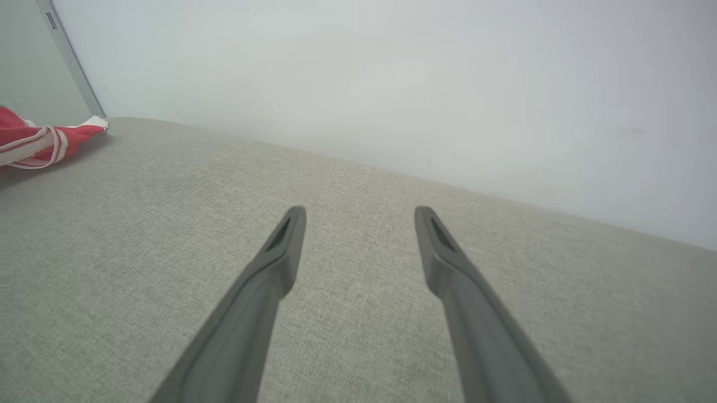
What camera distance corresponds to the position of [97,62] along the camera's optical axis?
0.70 meters

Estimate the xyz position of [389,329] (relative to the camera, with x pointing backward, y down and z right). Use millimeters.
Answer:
(-184, 89, 22)

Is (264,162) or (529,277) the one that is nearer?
(529,277)

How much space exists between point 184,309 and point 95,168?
27.8cm

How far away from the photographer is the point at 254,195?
297 mm

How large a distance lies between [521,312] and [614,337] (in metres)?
0.07

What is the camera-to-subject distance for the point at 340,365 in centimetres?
16.5

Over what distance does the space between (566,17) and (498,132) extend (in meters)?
0.17

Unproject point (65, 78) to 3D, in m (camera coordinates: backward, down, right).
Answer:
(-0.711, -0.332, -0.804)

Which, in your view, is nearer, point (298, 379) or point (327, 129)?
point (298, 379)

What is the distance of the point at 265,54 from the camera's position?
51.1cm

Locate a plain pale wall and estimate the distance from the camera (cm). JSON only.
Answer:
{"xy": [391, 84], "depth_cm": 45.9}

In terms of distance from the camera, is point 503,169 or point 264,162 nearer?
point 264,162

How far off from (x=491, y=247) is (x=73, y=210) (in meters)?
0.41

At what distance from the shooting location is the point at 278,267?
7.8 centimetres

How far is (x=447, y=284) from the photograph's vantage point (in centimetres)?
8.0

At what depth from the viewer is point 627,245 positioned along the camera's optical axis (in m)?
0.28

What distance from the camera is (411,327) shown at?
0.19m
